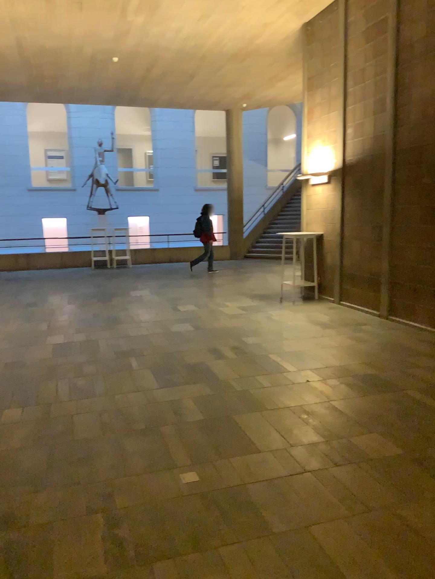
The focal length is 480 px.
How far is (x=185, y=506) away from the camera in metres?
2.52

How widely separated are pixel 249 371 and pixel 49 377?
6.18 feet

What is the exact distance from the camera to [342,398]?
12.9ft

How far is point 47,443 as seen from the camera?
128 inches

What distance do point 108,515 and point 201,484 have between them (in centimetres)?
54

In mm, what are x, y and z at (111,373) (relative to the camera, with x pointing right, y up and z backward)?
(-1015, -867, -4617)

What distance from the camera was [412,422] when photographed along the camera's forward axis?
342cm

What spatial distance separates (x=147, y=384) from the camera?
171 inches

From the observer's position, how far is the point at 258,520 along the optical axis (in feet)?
7.87

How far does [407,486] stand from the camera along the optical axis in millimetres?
2654

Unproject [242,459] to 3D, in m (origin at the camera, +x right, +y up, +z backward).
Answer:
(0.16, -1.10, -3.00)

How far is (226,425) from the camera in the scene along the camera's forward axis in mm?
3479

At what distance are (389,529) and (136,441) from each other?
5.50ft

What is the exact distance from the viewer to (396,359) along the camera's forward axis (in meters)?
4.82

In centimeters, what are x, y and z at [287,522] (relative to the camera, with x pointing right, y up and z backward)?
(35, -119, -238)

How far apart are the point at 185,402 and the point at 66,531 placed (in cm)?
166
